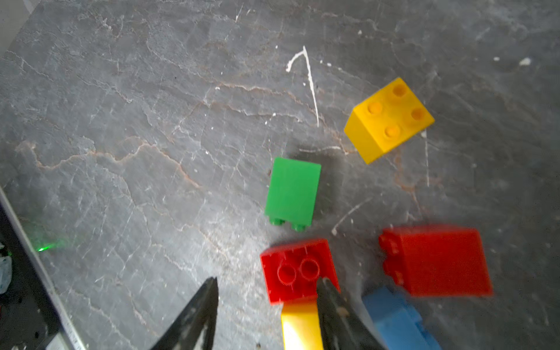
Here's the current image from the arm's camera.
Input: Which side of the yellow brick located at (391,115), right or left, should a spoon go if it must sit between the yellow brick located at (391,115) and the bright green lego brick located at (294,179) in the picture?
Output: Left.
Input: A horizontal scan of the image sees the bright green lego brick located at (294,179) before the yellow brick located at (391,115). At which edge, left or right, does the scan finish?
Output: Right.
